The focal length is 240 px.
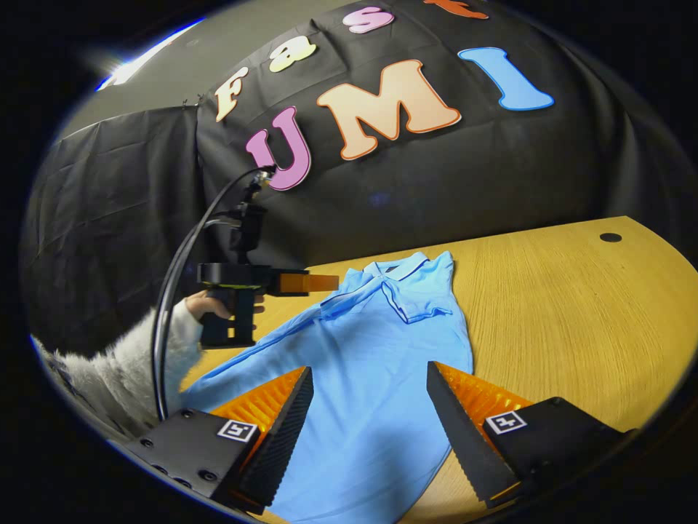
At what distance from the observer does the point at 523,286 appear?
0.906 ft

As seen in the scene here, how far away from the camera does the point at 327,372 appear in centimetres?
26.7

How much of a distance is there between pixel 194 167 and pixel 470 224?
1.28 meters

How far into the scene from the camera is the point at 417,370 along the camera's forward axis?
222 millimetres

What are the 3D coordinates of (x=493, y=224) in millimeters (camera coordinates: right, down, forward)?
(377, -116, 519)

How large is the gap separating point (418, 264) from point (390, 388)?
34.3 cm

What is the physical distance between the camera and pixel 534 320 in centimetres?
20.5

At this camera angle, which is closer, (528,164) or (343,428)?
(343,428)

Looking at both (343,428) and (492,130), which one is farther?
(492,130)

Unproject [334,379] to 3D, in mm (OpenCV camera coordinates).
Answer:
(-21, 163, 253)

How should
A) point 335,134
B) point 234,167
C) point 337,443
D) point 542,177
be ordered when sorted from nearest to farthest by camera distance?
point 337,443 → point 542,177 → point 335,134 → point 234,167

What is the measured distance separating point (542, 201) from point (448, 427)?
0.62 meters

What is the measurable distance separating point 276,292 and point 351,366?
5.56 inches

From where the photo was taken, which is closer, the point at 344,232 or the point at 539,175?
the point at 539,175

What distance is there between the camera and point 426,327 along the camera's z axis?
290 millimetres

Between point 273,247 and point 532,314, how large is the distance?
896 millimetres

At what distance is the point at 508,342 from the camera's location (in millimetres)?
198

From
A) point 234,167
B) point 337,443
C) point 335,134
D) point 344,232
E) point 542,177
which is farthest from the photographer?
point 234,167

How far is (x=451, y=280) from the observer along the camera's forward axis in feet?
1.22

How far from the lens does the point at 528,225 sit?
46.8cm

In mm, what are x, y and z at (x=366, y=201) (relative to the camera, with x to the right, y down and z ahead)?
(48, -203, 663)

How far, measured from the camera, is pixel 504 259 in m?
0.38

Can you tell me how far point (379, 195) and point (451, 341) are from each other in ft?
1.68
